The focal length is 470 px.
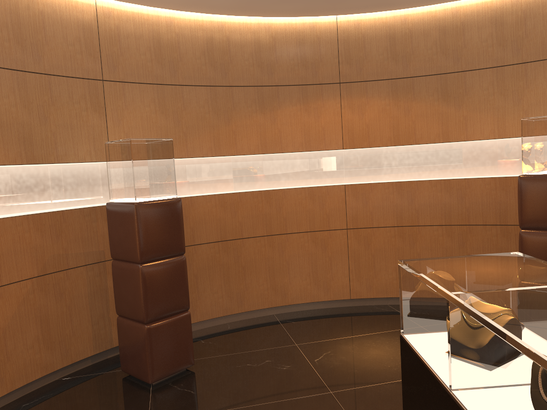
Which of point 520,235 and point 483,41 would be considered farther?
point 483,41

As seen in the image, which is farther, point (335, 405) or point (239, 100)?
point (239, 100)

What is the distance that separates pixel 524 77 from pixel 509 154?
2.59 ft

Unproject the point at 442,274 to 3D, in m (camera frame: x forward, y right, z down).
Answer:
(2.00, 0.71, 0.29)

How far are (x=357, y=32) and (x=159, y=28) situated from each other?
84.8 inches

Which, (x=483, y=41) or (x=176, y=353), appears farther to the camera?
(x=483, y=41)

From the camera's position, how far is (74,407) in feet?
11.7

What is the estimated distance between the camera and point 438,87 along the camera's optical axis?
518 centimetres

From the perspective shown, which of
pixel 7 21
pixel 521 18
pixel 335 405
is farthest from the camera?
pixel 521 18

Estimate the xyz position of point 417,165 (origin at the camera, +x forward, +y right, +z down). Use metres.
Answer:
(5.33, 1.62, -0.44)

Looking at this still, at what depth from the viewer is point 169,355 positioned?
12.8 feet

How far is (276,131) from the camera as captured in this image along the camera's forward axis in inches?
209

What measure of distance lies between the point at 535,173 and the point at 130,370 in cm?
387

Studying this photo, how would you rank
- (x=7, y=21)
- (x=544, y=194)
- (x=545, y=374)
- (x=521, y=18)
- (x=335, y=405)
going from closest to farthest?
1. (x=545, y=374)
2. (x=335, y=405)
3. (x=7, y=21)
4. (x=544, y=194)
5. (x=521, y=18)

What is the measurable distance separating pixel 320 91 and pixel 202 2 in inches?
62.8

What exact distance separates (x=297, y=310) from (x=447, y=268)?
3.63 meters

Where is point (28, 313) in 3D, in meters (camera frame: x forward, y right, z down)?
(3.81, -1.97, 0.87)

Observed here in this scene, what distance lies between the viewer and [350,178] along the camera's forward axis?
5440 mm

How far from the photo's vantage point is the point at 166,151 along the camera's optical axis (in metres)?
3.92

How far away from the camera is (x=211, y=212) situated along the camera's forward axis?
16.7 feet

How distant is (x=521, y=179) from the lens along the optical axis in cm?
420

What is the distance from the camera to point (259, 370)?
401 cm

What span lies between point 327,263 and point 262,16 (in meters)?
2.83
